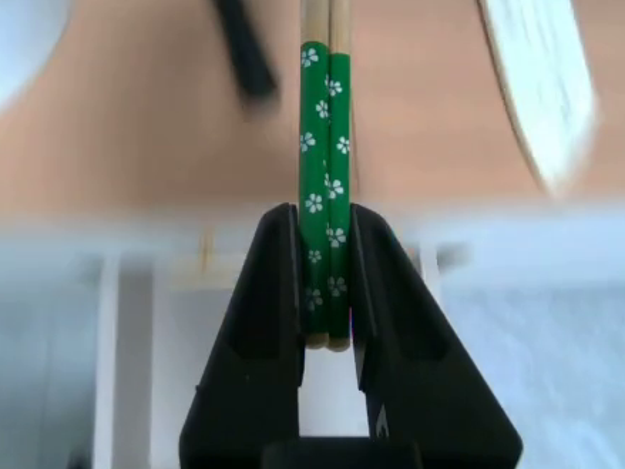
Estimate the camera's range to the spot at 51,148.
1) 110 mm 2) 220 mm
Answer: 2) 220 mm
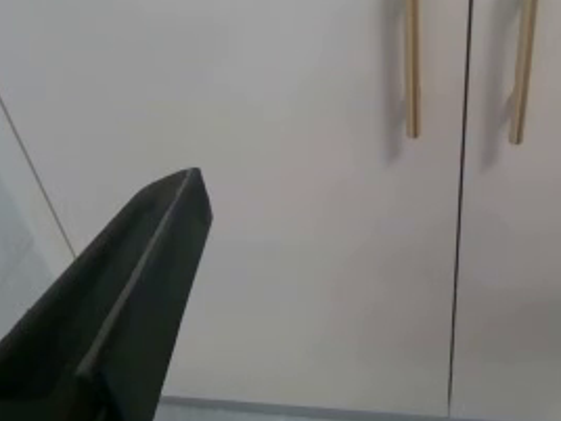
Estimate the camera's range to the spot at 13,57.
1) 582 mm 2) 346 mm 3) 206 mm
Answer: 1) 582 mm
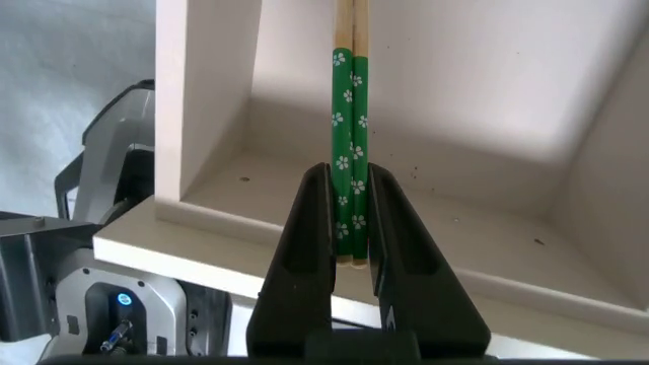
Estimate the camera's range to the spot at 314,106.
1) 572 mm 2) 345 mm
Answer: 2) 345 mm
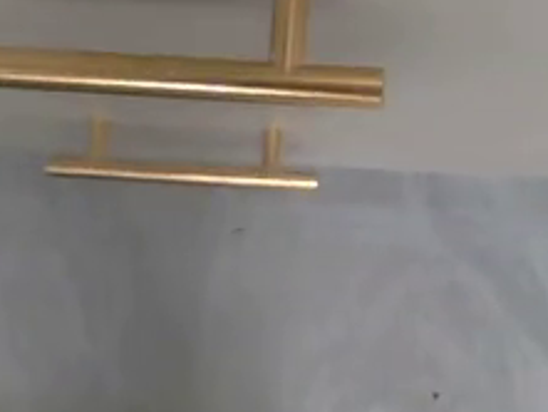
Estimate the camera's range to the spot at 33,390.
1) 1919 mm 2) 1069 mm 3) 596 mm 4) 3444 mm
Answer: 3) 596 mm
